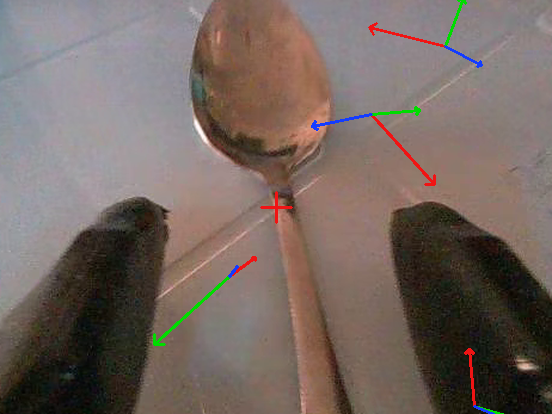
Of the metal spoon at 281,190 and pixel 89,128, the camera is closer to the metal spoon at 281,190.
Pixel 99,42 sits 194mm from the camera.
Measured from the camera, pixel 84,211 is 132mm away.
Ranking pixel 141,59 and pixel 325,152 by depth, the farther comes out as pixel 141,59.
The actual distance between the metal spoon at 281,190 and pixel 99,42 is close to 115mm.
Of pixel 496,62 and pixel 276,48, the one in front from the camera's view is pixel 276,48.
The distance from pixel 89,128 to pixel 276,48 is 68mm.
